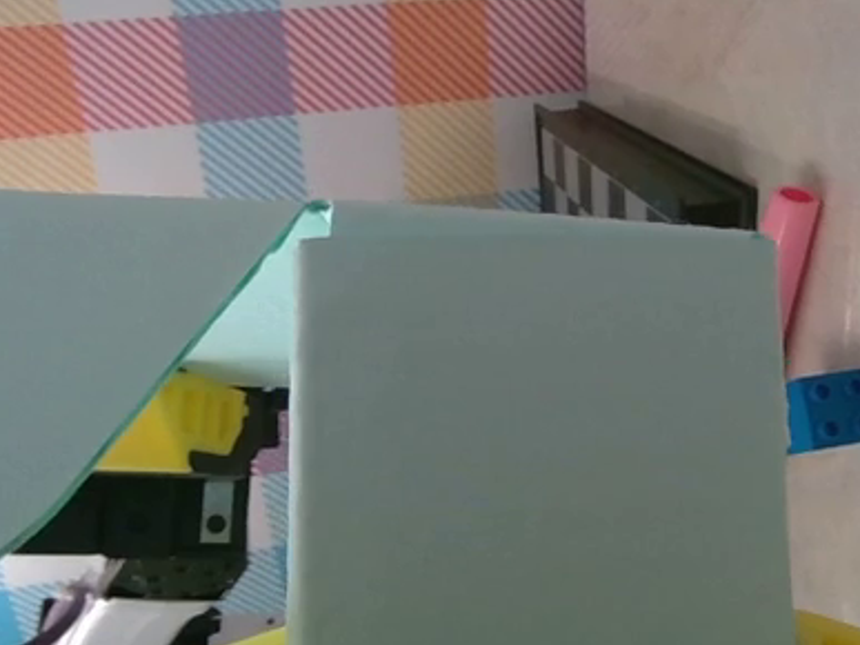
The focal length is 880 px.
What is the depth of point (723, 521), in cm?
7.2
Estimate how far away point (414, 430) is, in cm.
6.9
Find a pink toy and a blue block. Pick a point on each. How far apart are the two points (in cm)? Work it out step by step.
Pink toy: pixel (792, 212), depth: about 39.2 cm
Blue block: pixel (832, 405), depth: about 36.8 cm
Offset across the image: about 8.5 cm
Depth offset = 39.2 - 36.8 = 2.4 cm
Total distance = sqrt(offset across the image^2 + depth offset^2) = sqrt(8.5^2 + 2.4^2) = 8.8 cm
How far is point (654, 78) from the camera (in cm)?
58.5
